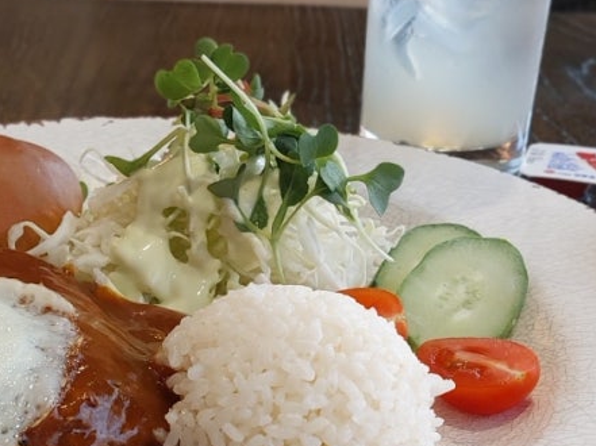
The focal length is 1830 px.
The physical width of the cucumber slice seen at column 465, row 289 comes out to 3.8 centimeters.
The distance from the camera to the cucumber slice seen at column 465, row 289 is 54.1 centimeters.
From the salad greens seen at column 229, row 197 to the microgreen sprout seen at column 258, row 146 it is 1.8 centimeters.
If the salad greens seen at column 229, row 197 and the microgreen sprout seen at column 258, row 146 were placed side by side, the bigger would be the salad greens.
